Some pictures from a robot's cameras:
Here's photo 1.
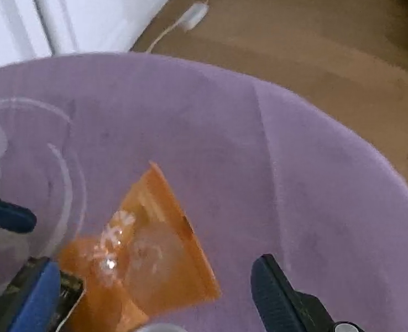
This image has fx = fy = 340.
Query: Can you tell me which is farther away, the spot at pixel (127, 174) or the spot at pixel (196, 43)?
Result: The spot at pixel (196, 43).
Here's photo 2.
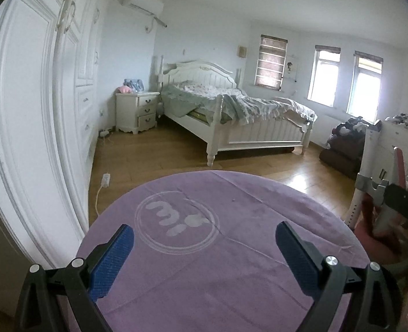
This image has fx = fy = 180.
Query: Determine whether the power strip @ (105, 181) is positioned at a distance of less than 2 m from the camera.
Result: Yes.
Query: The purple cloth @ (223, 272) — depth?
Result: 0.229 m.
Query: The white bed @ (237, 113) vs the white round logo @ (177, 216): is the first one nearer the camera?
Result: No.
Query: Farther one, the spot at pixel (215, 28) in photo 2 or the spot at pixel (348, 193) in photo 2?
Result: The spot at pixel (215, 28) in photo 2.
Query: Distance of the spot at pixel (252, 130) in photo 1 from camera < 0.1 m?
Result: No.
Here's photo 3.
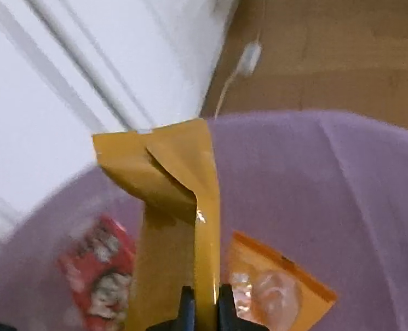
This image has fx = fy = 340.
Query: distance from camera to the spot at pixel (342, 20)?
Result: 1.447 m.
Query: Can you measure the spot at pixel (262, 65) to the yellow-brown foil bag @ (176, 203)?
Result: 1.386 m.
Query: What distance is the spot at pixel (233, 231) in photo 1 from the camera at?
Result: 0.189 m.
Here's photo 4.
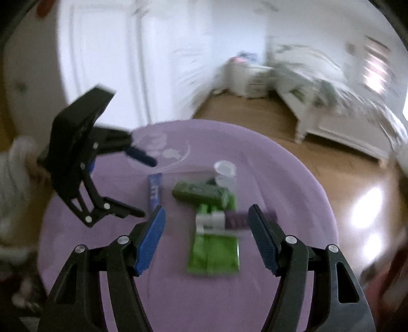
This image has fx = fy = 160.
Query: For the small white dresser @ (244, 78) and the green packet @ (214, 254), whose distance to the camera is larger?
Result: The small white dresser.
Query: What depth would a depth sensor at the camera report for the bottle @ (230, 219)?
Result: 0.207 m.
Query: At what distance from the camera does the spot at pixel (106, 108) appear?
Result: 0.558 m.
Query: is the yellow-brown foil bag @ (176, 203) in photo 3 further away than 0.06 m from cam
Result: Yes.
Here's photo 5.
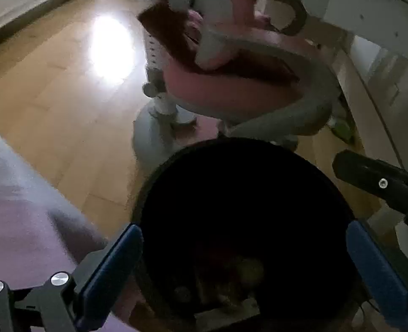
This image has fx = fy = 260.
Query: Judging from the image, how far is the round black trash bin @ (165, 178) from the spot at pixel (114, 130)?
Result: 0.759 m.
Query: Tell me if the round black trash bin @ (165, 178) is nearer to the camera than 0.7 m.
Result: Yes.
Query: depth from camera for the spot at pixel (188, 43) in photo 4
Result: 1.101 m.
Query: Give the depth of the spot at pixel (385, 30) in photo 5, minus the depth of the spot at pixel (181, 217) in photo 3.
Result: 0.116 m.
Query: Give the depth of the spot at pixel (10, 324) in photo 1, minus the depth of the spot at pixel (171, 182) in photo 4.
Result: -0.217 m.
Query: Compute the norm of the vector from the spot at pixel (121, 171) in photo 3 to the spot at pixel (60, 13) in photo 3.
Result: 0.637 m.
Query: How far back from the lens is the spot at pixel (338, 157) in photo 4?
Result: 1.298 m.
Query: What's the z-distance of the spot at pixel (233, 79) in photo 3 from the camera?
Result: 1.428 m.
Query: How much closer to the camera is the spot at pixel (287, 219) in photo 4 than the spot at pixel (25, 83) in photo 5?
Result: 0.863 m.
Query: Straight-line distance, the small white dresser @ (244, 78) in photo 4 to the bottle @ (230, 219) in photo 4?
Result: 2.609 m.
